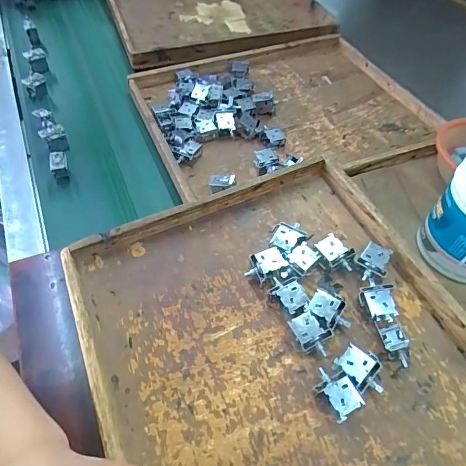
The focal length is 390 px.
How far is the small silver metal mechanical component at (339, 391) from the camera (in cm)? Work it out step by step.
Opposite edges: (319, 368), (352, 411)
True size ≈ 5.8 cm
Size in the image = sqrt((352 - 319)^2 + (411 - 368)^2) = 54 px
Distance = focal length * true size / size in the image = 390 * 5.8 / 54 = 41.9 cm
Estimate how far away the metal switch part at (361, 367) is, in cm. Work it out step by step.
Opposite edges: (359, 348), (360, 392)
True size ≈ 4.8 cm
Size in the image = sqrt((360 - 359)^2 + (392 - 348)^2) = 44 px
Distance = focal length * true size / size in the image = 390 * 4.8 / 44 = 42.5 cm
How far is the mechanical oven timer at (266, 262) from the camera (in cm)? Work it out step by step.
Opposite edges: (244, 276), (281, 253)
True size ≈ 5.5 cm
Size in the image = sqrt((281 - 244)^2 + (276 - 253)^2) = 44 px
Distance = focal length * true size / size in the image = 390 * 5.5 / 44 = 48.8 cm
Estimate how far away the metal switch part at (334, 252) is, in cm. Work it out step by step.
Opposite edges: (316, 250), (354, 250)
True size ≈ 4.8 cm
Size in the image = 354 - 316 = 38 px
Distance = focal length * true size / size in the image = 390 * 4.8 / 38 = 49.3 cm
